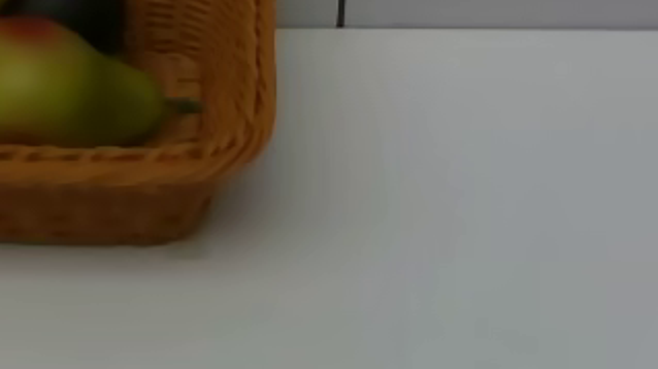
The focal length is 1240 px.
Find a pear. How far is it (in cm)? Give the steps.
Location: (29, 83)
Endpoints: (67, 145), (71, 32)
Size in the image = sqrt((71 - 67)^2 + (145 - 32)^2) = 113 px
Physical size: about 4.9 cm
Depth = focal length * physical size / size in the image = 1240 * 4.9 / 113 = 53.8 cm
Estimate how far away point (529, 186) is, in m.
0.58
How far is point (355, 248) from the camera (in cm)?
55.1
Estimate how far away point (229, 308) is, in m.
0.53
